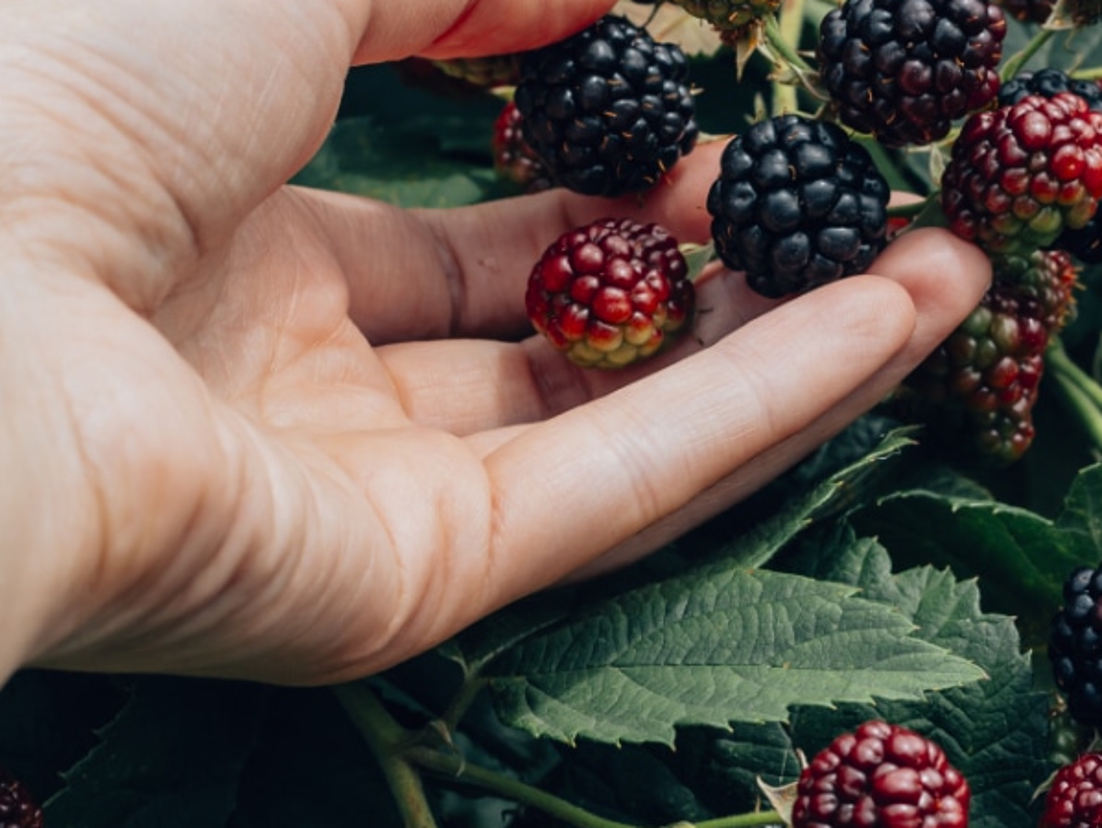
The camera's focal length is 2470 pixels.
Input: Estimate the camera's range to the green leaf near (x=715, y=661).
Output: 10.0 inches.
